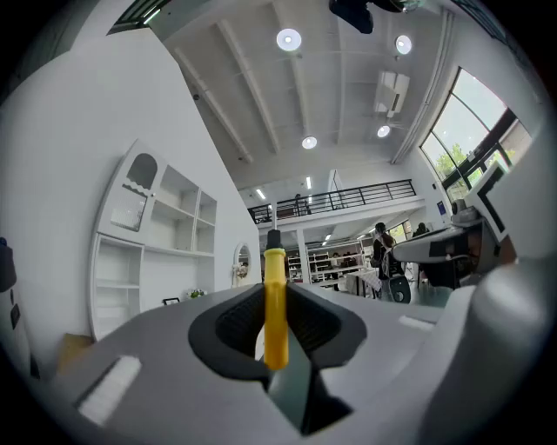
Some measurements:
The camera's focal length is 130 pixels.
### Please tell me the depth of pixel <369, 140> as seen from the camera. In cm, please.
494 cm

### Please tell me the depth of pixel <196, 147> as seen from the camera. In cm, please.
142 cm

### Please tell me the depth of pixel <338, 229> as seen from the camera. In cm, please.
557 cm

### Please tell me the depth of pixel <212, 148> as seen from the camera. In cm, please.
180 cm

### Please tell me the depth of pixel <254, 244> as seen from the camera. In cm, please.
288 cm

